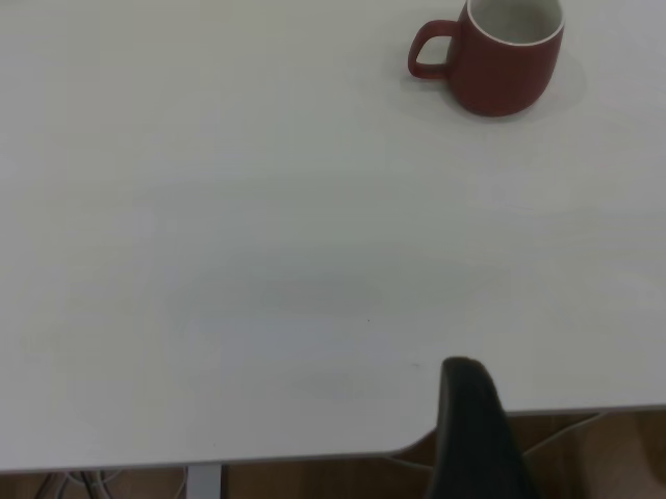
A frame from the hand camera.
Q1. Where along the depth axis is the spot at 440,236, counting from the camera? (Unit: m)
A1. ~0.526 m.

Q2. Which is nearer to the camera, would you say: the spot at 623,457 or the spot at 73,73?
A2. The spot at 73,73.

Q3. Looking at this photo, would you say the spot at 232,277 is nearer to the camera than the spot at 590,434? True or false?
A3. True.

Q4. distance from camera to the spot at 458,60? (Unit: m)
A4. ~0.546 m.

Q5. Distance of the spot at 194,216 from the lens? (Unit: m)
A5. ~0.535 m.

